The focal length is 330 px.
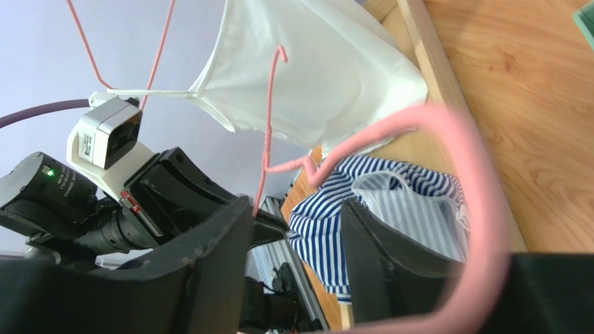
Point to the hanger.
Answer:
(470, 181)

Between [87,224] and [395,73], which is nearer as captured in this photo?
[87,224]

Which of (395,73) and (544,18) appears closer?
(544,18)

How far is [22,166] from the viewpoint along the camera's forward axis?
0.886 feet

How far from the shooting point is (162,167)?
0.865 ft

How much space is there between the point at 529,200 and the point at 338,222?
221 mm

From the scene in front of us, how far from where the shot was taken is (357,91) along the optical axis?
0.540 m

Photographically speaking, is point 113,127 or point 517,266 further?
point 113,127

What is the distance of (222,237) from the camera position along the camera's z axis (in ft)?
0.307

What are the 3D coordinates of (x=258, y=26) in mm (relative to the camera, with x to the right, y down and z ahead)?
(-49, -179, 412)

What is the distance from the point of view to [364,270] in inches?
3.63

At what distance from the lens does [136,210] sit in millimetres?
256

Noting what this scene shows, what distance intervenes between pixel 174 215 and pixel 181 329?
0.717 ft

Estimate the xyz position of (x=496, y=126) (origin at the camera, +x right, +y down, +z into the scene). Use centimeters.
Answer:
(23.3, -4.8, 37.8)

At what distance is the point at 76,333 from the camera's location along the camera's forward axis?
38 mm

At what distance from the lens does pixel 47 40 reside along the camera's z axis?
21.02 inches

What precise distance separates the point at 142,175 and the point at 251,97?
25.4 centimetres

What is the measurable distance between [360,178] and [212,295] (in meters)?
0.400
